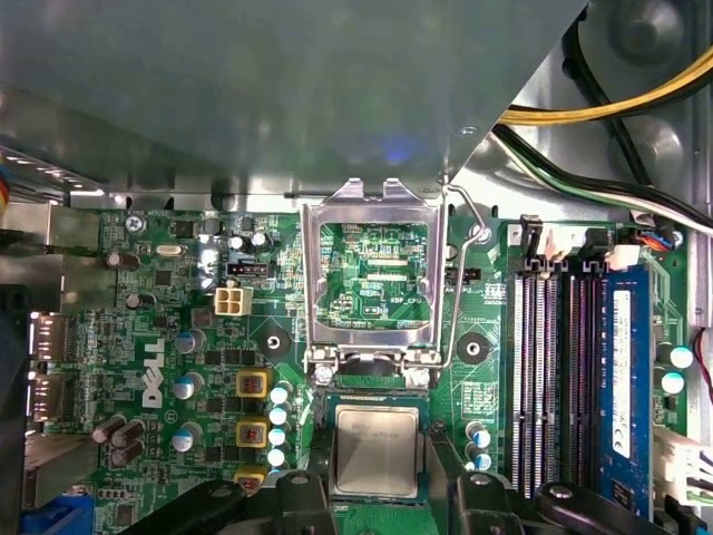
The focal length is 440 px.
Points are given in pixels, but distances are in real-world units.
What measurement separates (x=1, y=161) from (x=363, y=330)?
0.426 feet

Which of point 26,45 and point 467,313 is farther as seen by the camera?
point 467,313

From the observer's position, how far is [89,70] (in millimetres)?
79

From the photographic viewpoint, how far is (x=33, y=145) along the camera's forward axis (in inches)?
4.85

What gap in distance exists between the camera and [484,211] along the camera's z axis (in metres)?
0.178

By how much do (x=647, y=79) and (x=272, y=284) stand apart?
6.93 inches

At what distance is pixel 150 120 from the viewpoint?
0.103m

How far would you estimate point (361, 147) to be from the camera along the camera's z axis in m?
0.117

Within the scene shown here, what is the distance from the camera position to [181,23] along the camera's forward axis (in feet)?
0.210

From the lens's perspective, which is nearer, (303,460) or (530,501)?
(530,501)

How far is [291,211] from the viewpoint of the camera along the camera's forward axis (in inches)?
6.97

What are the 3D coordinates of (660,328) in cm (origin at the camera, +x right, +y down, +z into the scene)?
(11.4, 2.1, 16.5)

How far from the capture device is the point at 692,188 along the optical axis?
17.7cm

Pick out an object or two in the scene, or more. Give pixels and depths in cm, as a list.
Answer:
- green motherboard (490,390): 16.7 cm
- cpu (378,449): 15.9 cm

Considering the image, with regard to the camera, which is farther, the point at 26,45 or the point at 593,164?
the point at 593,164

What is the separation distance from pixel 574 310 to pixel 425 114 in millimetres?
104

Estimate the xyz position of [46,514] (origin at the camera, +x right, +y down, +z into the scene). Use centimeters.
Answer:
(-11.1, 8.6, 15.6)

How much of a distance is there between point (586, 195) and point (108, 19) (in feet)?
0.524
